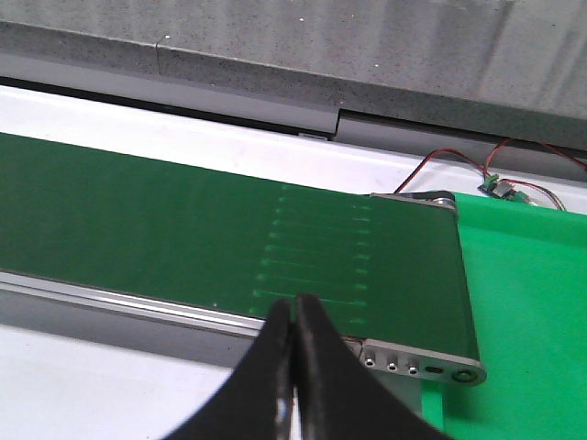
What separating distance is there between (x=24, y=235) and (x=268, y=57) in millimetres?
329

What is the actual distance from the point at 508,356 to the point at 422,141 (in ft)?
0.93

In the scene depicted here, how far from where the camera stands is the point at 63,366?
334 mm

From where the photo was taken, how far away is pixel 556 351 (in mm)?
379

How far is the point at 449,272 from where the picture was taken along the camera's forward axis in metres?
0.35

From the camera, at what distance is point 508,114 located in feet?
1.67

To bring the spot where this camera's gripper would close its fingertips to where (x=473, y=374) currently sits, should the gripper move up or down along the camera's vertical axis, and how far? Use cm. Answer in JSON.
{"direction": "down", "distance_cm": 7.5}

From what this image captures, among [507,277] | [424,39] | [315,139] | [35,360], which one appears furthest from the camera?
[424,39]

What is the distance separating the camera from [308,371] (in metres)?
0.08

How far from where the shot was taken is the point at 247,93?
554 mm

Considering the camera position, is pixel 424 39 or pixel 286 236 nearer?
pixel 286 236

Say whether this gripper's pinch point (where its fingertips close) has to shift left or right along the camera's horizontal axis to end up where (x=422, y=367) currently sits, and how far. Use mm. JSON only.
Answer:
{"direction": "right", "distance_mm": 83}

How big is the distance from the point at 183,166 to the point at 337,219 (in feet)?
0.49

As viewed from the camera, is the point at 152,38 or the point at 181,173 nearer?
the point at 181,173

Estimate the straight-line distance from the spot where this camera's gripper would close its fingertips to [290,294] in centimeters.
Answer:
20.6

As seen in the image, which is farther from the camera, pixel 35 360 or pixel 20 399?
pixel 35 360

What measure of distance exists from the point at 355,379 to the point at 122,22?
0.60 meters

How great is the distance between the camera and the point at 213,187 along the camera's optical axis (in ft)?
1.30

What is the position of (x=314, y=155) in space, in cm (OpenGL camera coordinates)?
(2.9, 6.7, -55.8)

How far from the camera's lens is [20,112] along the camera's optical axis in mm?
566

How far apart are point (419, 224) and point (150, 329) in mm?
230

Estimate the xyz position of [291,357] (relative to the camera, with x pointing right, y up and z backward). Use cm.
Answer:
(0.0, -2.8, -8.6)

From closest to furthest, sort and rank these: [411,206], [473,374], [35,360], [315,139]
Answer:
[473,374] < [35,360] < [411,206] < [315,139]

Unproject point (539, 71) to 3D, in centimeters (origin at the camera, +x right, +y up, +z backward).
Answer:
(31.9, 17.6, -58.4)

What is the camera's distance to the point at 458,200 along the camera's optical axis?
1.544 ft

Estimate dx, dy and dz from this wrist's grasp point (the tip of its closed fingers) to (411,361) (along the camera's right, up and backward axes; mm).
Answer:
(75, -67, -179)

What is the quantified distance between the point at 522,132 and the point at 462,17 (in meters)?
0.29
